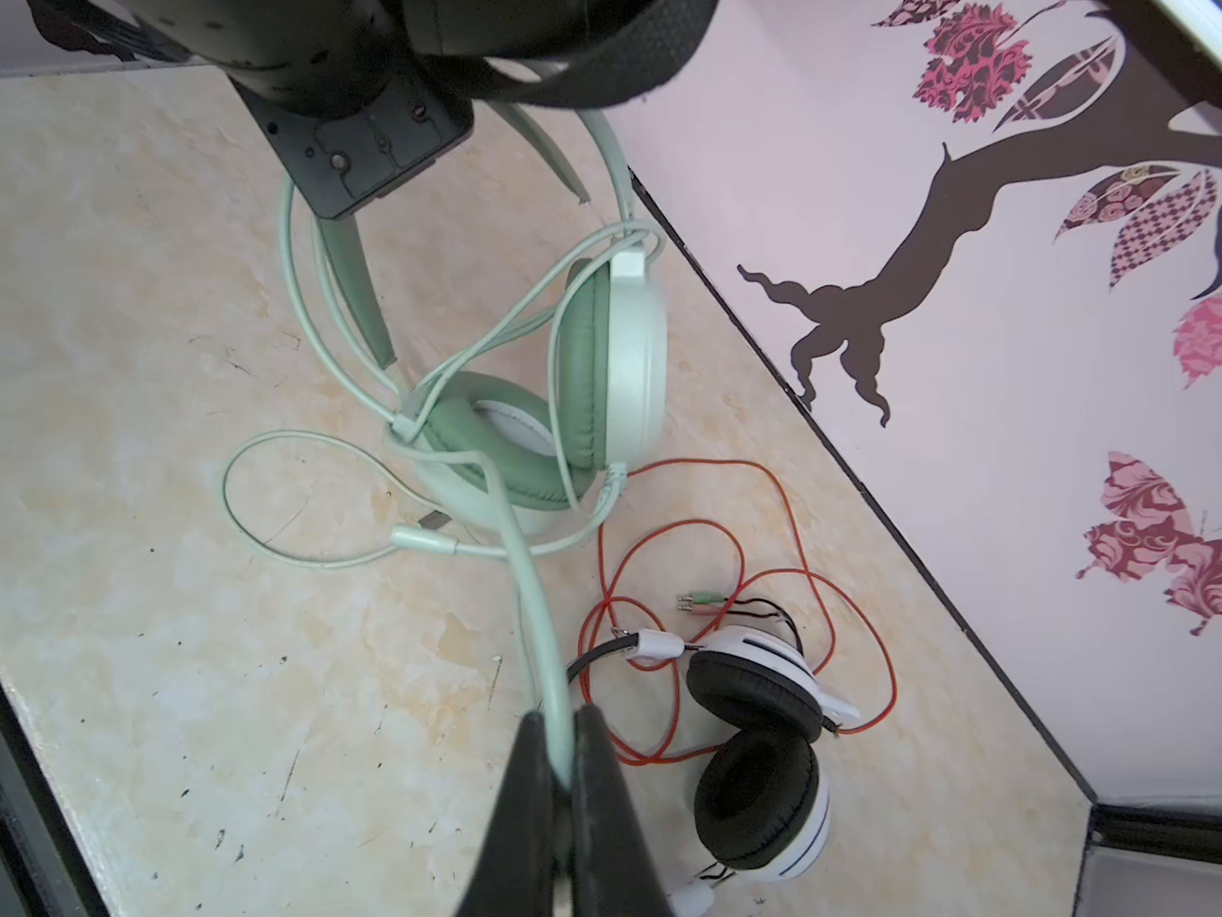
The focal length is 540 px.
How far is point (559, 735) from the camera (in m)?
0.084
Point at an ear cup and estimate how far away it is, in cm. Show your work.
Location: (757, 790)
Endpoints: (706, 845), (807, 744)
Span in pixels = √((807 - 706)² + (845 - 744)²) = 143 px
Actual span ≈ 9.5 cm
Distance = focal length · actual span / span in pixels = 540 · 9.5 / 143 = 35.9 cm
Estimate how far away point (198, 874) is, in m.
0.299
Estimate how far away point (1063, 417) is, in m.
0.534
